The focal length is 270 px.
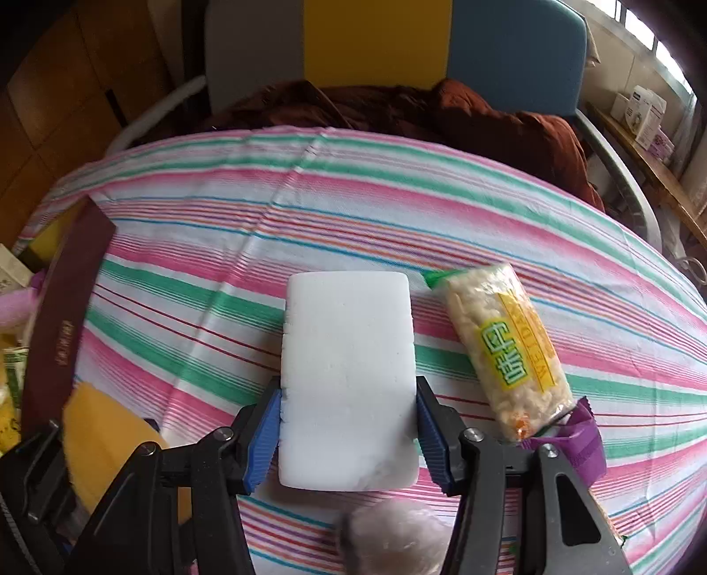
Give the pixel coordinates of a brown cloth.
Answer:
(397,110)

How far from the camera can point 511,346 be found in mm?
128

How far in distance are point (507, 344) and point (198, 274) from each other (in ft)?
0.690

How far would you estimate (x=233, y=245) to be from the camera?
190 millimetres

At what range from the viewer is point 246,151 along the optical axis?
0.246 metres

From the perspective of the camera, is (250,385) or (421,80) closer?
(250,385)

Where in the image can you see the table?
[397, 198]

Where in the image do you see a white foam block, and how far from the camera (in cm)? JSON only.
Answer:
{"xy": [348, 381], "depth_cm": 10.3}

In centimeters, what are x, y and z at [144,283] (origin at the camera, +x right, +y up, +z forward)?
(-17.2, 1.7, 18.1)

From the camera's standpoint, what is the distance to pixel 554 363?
12.1cm

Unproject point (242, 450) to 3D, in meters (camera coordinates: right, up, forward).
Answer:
(-0.032, -0.044, 0.068)

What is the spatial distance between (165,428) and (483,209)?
0.287 metres

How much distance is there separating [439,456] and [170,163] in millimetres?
395

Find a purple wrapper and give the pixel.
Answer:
[579, 442]

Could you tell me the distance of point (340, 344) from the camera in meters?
0.109

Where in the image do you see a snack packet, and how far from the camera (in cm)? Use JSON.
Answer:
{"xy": [508, 354], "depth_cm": 12.7}

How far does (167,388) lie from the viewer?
144mm

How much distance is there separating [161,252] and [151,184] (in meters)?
0.145

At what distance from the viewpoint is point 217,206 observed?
210 millimetres

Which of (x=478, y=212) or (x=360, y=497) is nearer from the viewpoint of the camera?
(x=360, y=497)

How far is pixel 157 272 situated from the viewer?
183mm

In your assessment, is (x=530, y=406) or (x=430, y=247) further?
(x=430, y=247)
